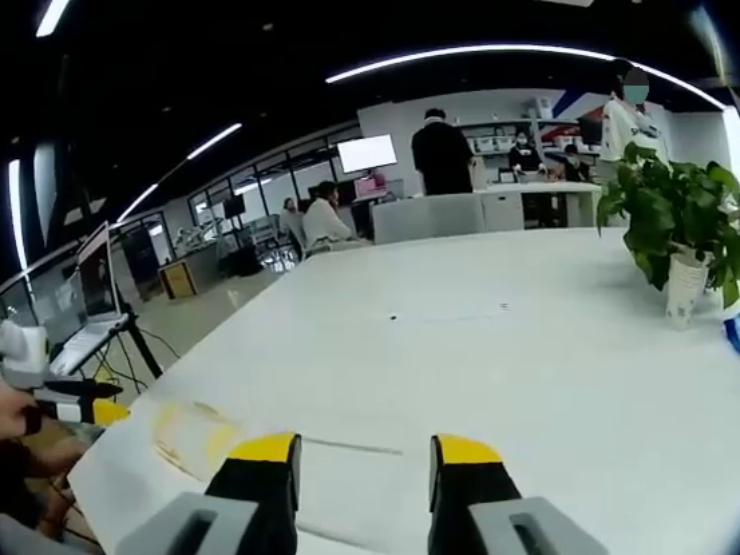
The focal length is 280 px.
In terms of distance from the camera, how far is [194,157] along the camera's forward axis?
4.078 meters

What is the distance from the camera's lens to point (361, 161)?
289.2 centimetres

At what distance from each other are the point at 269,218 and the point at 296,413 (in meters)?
5.628

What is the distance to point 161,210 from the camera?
527.3cm

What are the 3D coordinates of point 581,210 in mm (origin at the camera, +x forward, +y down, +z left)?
(2428, -797, -2341)

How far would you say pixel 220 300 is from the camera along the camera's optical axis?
12.130 ft

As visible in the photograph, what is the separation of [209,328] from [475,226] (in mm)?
2907

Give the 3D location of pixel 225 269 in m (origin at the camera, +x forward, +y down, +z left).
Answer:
(4.973, -0.196, 2.797)

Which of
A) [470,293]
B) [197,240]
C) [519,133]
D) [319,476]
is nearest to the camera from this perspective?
[319,476]

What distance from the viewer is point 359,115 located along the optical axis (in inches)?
185.81

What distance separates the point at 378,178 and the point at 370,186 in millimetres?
129

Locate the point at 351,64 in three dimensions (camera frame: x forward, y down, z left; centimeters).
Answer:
(297.2, -285.9, 22.3)

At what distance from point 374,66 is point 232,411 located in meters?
3.950

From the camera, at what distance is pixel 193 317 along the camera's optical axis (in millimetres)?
3236

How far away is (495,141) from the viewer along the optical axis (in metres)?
4.091

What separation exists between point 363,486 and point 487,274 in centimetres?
54.1

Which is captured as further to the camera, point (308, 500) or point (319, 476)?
point (319, 476)

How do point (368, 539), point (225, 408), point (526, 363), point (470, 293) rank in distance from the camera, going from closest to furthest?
point (368, 539)
point (526, 363)
point (225, 408)
point (470, 293)

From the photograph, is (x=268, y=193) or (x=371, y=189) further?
(x=268, y=193)

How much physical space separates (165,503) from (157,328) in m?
4.181

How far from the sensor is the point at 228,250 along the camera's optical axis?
5088 mm

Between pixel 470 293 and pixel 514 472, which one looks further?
pixel 470 293

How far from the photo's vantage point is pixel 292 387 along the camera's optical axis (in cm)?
38.7
